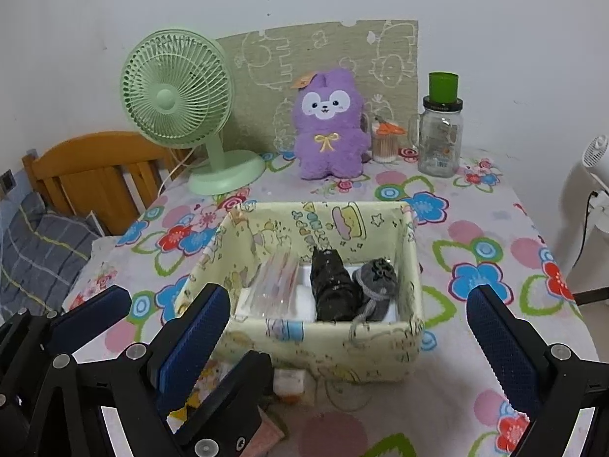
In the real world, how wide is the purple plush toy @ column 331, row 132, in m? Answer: Close to 0.127 m.
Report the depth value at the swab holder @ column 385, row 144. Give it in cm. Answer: Depth: 58.2 cm.
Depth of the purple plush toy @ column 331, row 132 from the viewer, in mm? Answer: 531 mm from the camera.
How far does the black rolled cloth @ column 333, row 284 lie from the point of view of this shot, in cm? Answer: Estimated at 27.1 cm.
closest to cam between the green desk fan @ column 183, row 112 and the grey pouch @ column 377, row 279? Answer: The grey pouch is in front.
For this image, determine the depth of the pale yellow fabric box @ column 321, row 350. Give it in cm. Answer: 20.6 cm, roughly.
